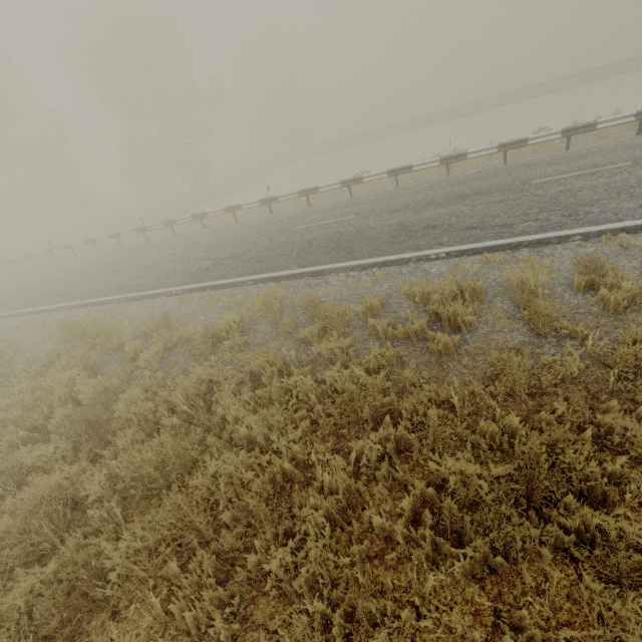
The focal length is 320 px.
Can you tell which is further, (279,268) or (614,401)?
(279,268)

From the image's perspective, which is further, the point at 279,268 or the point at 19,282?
the point at 19,282

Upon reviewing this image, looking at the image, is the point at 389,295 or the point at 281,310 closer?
the point at 389,295

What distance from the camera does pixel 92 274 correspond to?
45.8 ft

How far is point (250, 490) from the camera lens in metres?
3.83

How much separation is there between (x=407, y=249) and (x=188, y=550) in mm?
6908

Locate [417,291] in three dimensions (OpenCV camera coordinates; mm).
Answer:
(1706, -521, 5656)

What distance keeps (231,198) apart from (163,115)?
9543mm

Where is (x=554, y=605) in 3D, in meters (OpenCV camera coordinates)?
(1.74, 2.12, 2.39)

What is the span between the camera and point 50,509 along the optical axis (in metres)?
3.79

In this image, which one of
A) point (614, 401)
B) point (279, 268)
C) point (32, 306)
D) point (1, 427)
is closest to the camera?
point (614, 401)

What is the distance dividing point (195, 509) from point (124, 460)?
181cm

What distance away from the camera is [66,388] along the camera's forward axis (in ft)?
20.5

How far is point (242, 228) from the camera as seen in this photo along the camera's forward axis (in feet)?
46.3

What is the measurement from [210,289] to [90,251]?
16.9 metres

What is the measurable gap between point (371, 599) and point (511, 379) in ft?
8.71

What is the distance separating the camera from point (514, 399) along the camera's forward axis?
3.91m

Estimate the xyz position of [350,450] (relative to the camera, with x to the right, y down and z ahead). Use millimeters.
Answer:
(362, 1590, 3928)

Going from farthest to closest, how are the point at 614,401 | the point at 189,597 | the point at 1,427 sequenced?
the point at 1,427 > the point at 614,401 > the point at 189,597

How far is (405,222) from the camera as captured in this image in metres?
9.10

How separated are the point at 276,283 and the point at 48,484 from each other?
5.76 metres

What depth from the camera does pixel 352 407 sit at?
4.10m
